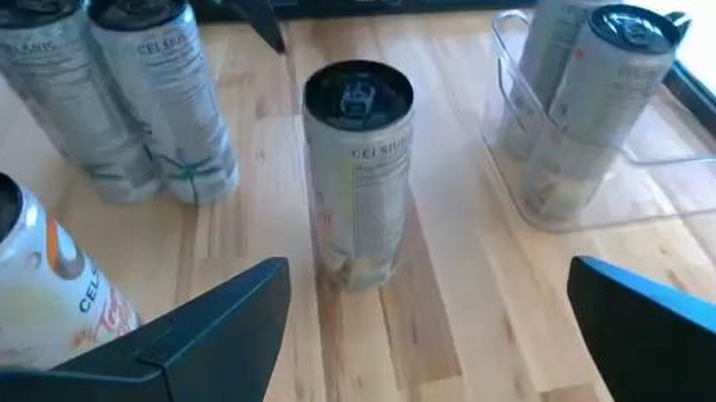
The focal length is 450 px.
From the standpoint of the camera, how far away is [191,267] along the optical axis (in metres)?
0.339

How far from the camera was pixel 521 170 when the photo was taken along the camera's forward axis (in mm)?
388

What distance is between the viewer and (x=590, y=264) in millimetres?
95

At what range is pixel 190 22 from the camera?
276 millimetres

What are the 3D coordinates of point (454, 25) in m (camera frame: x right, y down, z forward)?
(0.121, -0.220, 0.555)

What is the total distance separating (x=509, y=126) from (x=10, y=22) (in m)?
0.346

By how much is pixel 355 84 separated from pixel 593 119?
0.158 meters

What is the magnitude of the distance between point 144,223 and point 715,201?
48.3 centimetres

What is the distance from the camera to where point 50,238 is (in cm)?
18.8

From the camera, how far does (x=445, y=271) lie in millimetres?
334

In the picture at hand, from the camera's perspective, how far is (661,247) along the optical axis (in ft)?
1.125

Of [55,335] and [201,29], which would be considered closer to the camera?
[55,335]

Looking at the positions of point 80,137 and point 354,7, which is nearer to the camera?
point 80,137

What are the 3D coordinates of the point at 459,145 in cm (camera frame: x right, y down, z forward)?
(9.6, -5.2, 41.8)

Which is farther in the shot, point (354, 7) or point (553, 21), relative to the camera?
point (354, 7)

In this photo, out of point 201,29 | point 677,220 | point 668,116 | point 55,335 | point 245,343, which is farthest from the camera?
point 201,29

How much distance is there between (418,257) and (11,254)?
243 millimetres

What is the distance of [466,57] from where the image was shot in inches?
20.13

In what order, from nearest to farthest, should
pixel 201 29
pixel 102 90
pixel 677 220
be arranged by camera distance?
pixel 102 90 < pixel 677 220 < pixel 201 29

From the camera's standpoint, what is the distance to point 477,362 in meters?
0.291

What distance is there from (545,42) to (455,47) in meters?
0.222

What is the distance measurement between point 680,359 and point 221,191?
347mm

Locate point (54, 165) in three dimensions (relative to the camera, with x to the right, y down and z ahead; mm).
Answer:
(-260, -31, 405)
